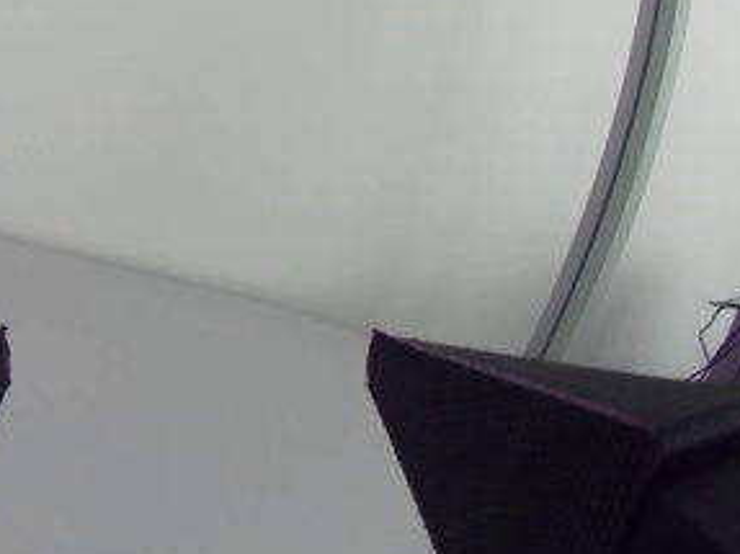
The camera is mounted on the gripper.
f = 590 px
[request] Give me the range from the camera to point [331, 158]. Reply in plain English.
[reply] Close to 80.0 cm.
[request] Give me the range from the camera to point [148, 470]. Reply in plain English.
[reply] Close to 42.0 cm.
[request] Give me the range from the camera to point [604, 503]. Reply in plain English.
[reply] Close to 5.4 cm.
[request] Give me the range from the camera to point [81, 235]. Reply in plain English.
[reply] Close to 72.5 cm.
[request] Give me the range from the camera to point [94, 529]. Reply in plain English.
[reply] Close to 34.1 cm.
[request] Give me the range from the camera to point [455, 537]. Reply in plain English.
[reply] Close to 8.0 cm.
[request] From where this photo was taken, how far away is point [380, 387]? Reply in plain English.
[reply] 10.3 cm from the camera.
